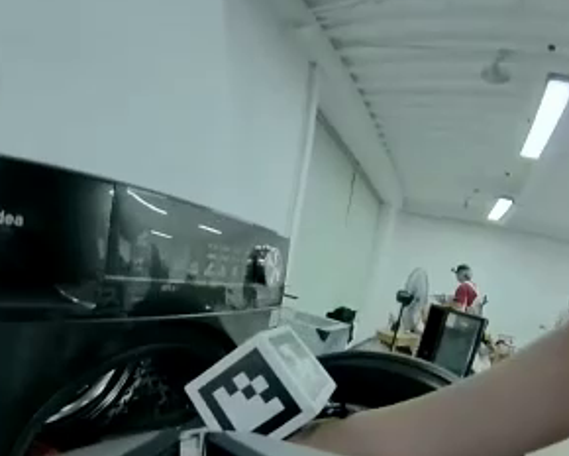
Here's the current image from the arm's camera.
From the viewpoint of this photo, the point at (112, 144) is 93.9 cm away.
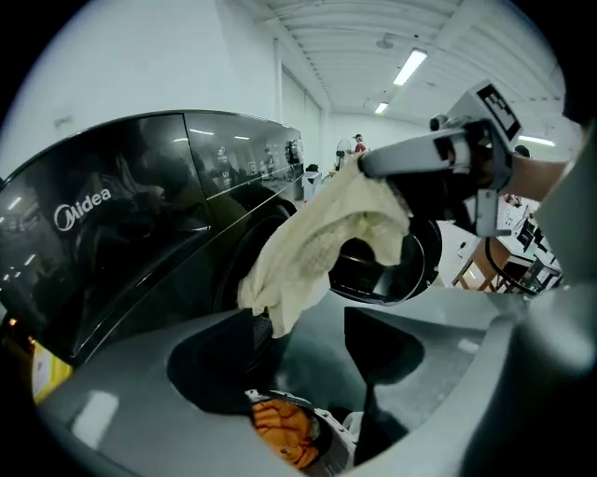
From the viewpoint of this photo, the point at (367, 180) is 11.0 cm away.
